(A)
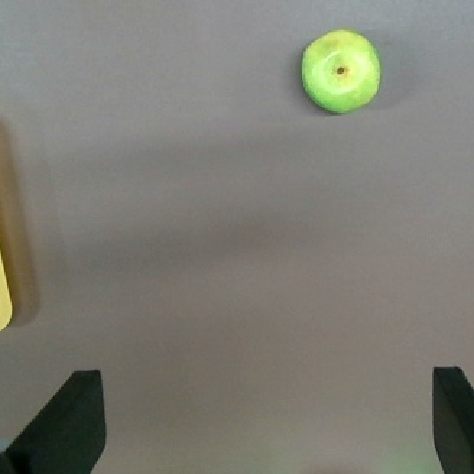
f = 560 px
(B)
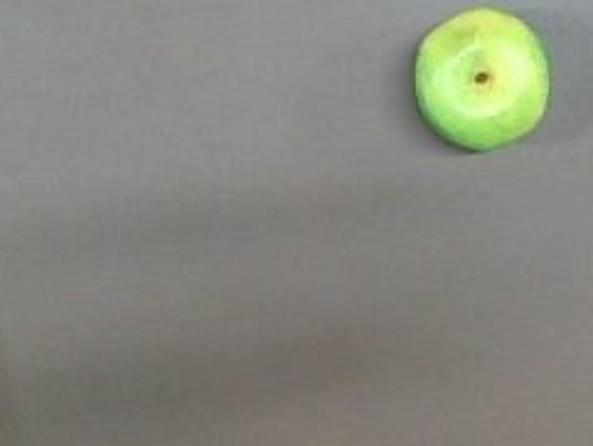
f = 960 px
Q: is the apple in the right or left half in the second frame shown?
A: right
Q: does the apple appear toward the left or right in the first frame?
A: right
